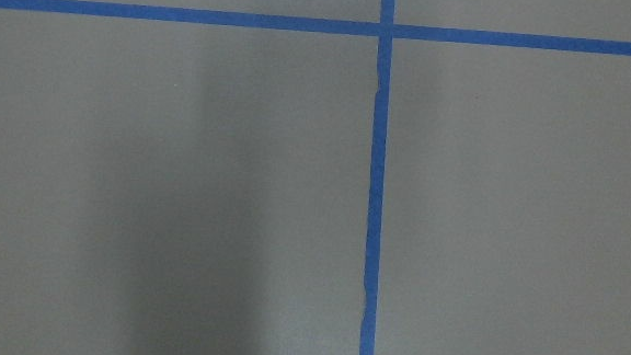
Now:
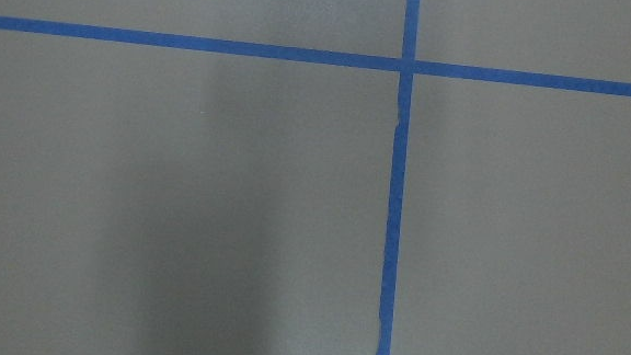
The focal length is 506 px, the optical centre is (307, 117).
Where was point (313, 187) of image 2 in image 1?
[293, 158]
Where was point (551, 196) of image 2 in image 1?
[537, 159]
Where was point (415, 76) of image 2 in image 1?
[394, 40]
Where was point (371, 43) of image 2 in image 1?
[349, 7]
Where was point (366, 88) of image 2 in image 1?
[344, 54]
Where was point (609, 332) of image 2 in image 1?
[598, 294]
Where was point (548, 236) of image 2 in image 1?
[534, 199]
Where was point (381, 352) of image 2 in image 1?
[367, 322]
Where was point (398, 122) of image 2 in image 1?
[378, 88]
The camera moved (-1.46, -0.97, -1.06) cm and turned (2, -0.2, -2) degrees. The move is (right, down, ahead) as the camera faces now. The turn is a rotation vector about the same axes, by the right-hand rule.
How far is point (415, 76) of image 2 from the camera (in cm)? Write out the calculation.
Same point in image 1: (394, 40)
Lens distortion: small
Without the rotation = (394, 40) rotated by (-2, 0.2, 2) degrees = (398, 61)
Parallax in x = 398 − 415 = -17 px
Pixels from centre = 398 − 307 = 91 px
Depth = (focal length × move right − pixels from centre × move ahead) ÷ parallax = (506 × (-1.46) − 91 × (-1.06)) ÷ (-17) = (-738.76 − (-96.46)) ÷ (-17) = -642.3 ÷ (-17) = 37.8 cm
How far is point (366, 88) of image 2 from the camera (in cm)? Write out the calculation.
Same point in image 1: (344, 54)
Lens distortion: small
Without the rotation = (344, 54) rotated by (-2, 0.2, 2) degrees = (347, 73)
Parallax in x = 347 − 366 = -19 px
Pixels from centre = 347 − 307 = 40 px
Depth = (focal length × move right − pixels from centre × move ahead) ÷ parallax = (506 × (-1.46) − 40 × (-1.06)) ÷ (-19) = (-738.76 − (-42.4)) ÷ (-19) = -696.36 ÷ (-19) = 36.7 cm
